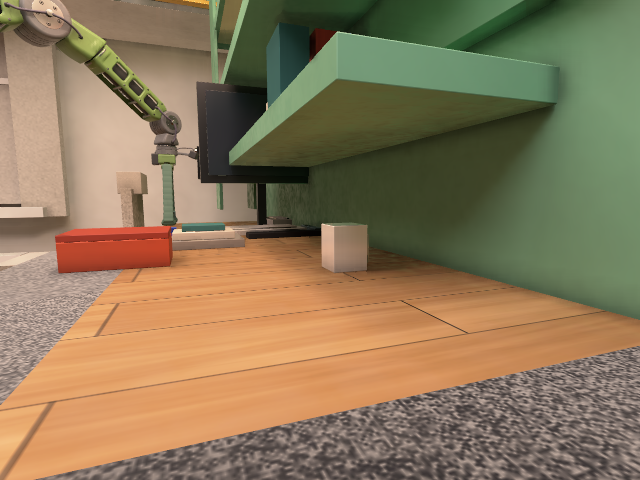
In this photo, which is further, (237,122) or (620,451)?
(237,122)

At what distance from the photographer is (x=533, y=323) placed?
0.41m

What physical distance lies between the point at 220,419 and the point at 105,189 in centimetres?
271.3

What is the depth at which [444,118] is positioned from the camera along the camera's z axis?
1.945ft

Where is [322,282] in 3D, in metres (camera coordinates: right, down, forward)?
(0.004, 0.072, 0.615)

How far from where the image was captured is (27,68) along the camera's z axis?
7.036 feet

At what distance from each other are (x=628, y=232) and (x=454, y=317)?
22.7cm

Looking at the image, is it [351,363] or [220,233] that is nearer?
[351,363]

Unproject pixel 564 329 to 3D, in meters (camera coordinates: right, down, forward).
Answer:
(0.265, 0.097, 0.393)

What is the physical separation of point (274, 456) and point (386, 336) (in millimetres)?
198

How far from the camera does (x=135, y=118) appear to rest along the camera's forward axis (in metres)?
2.52

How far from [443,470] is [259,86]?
5.210 ft

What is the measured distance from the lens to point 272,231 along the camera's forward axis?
1.31 meters

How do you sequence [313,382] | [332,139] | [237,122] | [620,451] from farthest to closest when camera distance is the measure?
[237,122] → [332,139] → [313,382] → [620,451]

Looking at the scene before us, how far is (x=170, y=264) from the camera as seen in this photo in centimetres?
77.1

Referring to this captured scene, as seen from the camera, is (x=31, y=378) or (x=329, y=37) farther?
(x=329, y=37)

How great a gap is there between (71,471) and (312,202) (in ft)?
4.47

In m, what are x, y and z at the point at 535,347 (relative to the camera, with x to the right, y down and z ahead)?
(0.206, 0.103, 0.347)

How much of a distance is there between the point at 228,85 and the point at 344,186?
643 mm

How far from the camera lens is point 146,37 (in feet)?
7.76

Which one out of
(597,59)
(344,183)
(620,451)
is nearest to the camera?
(620,451)

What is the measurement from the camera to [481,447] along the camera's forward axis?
21.0cm

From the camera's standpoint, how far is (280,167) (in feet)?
4.94
